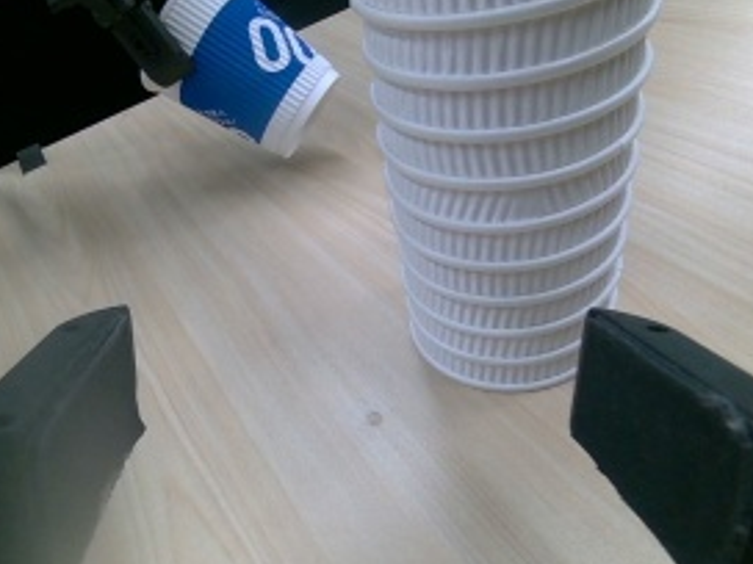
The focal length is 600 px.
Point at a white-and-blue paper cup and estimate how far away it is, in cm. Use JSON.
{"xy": [258, 81], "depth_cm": 32.0}
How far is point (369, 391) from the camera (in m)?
0.239
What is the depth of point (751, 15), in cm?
37.7
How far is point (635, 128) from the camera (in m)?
0.167
